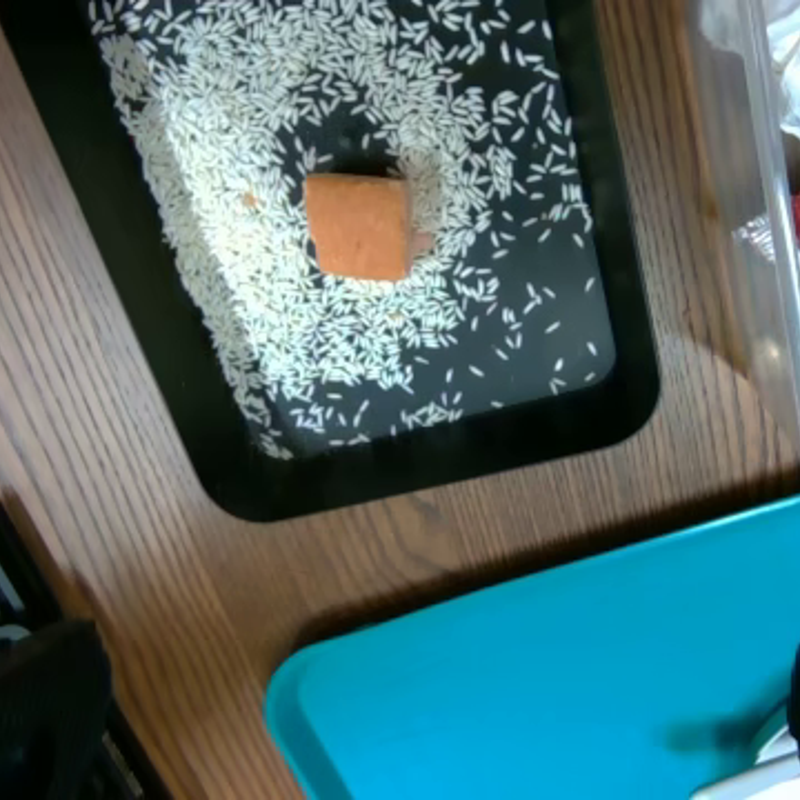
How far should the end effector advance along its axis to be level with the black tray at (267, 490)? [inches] Measured along the approach axis, the fingertips are short of the black tray at (267, 490) by 7.6 in.
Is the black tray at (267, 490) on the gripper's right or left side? The black tray at (267, 490) lies to the gripper's left.
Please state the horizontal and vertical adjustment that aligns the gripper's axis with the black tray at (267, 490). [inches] To center the black tray at (267, 490) on the tool axis, the gripper moves 3.1 in left and 3.9 in down.
